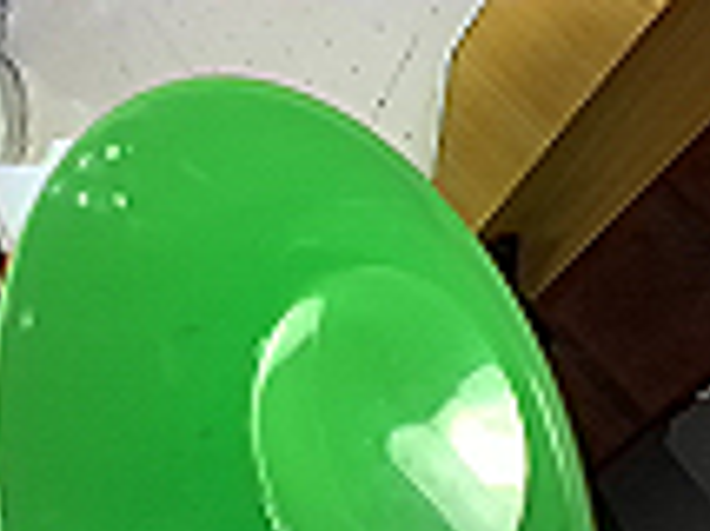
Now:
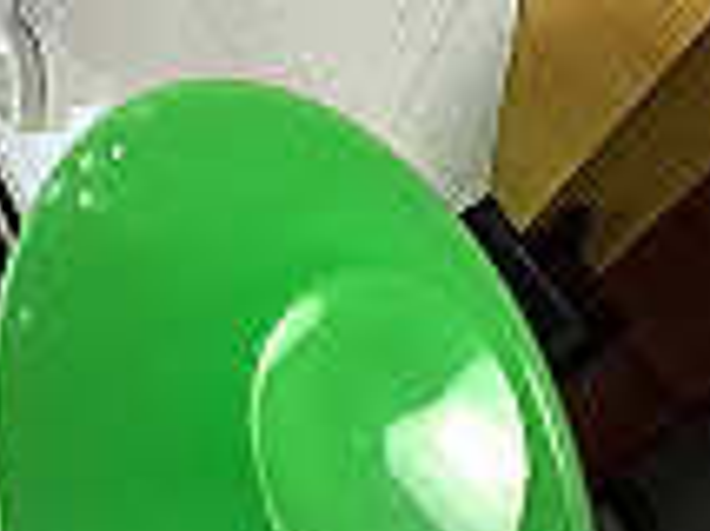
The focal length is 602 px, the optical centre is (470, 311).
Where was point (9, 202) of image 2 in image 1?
out of view
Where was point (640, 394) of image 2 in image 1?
[604, 408]
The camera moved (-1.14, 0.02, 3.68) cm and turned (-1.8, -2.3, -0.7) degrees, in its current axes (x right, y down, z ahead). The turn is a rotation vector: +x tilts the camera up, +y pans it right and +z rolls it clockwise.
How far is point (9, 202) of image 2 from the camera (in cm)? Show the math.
Same point in image 1: out of view, so can't triangulate
Depth ≈ 72.3 cm
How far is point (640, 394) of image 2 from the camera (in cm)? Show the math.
Same point in image 1: (604, 408)
Lens distortion: small
With the camera's turn undone = (604, 408) rotated by (1.8, 2.3, 0.7) degrees = (628, 391)
Shift in x = 628 − 640 = -12 px
Pixels from centre = 628 − 470 = 158 px
Depth = (focal length × move right − pixels from centre × move ahead) ÷ shift = (602 × (-1.14) − 158 × 3.68) ÷ (-12) = (-686.28 − 581.44) ÷ (-12) = -1267.72 ÷ (-12) = 105.6 cm
